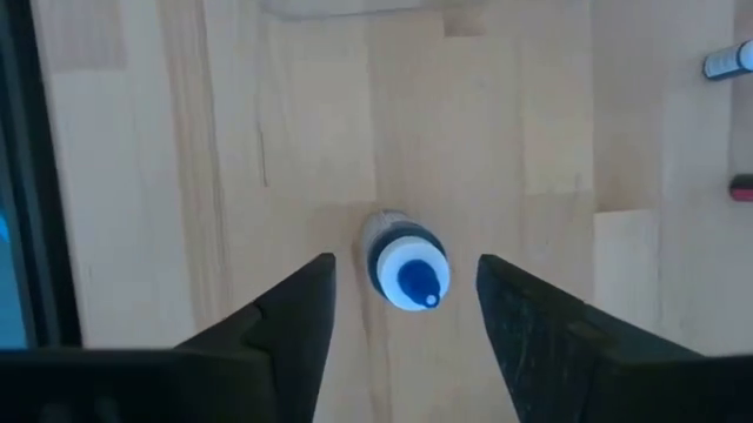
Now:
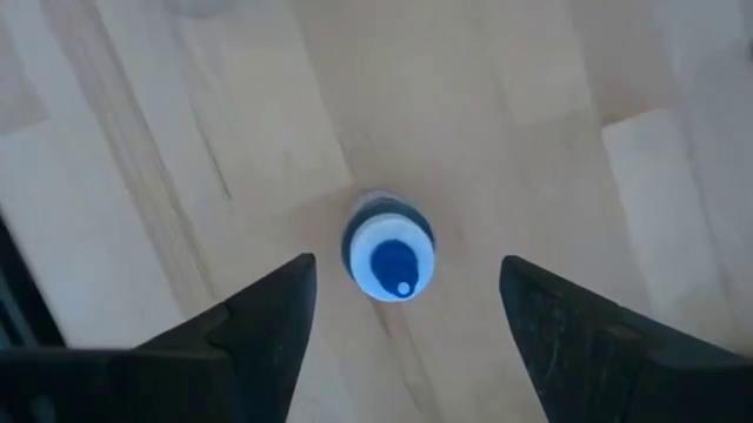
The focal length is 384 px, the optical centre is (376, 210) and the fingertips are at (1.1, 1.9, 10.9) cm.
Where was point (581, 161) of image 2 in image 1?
[572, 235]
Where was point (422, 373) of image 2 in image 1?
[387, 383]
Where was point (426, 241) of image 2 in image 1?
[446, 266]
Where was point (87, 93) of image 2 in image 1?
[168, 54]
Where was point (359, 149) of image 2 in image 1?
[390, 172]
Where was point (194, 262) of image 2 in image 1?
[217, 239]
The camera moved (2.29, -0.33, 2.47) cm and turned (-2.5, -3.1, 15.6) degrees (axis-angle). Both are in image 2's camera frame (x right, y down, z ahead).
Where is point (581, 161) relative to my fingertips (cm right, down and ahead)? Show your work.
Same point in image 1: (572, 235)
Lens distortion: small
Without the rotation = (572, 235) rotated by (2.5, 3.1, -15.6) degrees = (596, 161)
Disparity in x = 596 - 581 = 15 px
Pixels from centre = 596 - 376 = 220 px
Depth = (focal length * move right - pixels from centre * move ahead) / disparity = (384 * 2.29 - 220 * 2.47) / 15 = (879.36 - 543.4) / 15 = 335.96 / 15 = 22.4 cm
Right of the camera = (x - centre x) * depth / focal length = (581 - 376) * 22.4 / 384 = 12.0 cm
Down from the camera = (y - centre y) * depth / focal length = (161 - 210) * 22.4 / 384 = -2.9 cm
From the fingertips = (right, down, depth) - fingertips = (12.0, -2.9, 22.4) - (1.1, 1.9, 10.9) = (10.9, -4.8, 11.5) cm
Is that point where the fingertips would close? no
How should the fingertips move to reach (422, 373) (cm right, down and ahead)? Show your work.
Same point in image 1: (387, 383)
Lens distortion: small
Without the rotation = (387, 383) rotated by (2.5, 3.1, -15.6) degrees = (451, 352)
Disparity in x = 451 - 422 = 29 px
Pixels from centre = 451 - 376 = 75 px
Depth = (focal length * move right - pixels from centre * move ahead) / disparity = (384 * 2.29 - 75 * 2.47) / 29 = (879.36 - 185.25) / 29 = 694.11 / 29 = 23.9 cm
Right of the camera = (x - centre x) * depth / focal length = (422 - 376) * 23.9 / 384 = 2.9 cm
Down from the camera = (y - centre y) * depth / focal length = (373 - 210) * 23.9 / 384 = 10.1 cm
From the fingertips = (right, down, depth) - fingertips = (2.9, 10.1, 23.9) - (1.1, 1.9, 10.9) = (1.8, 8.2, 13.0) cm
Is that point where the fingertips would close? no
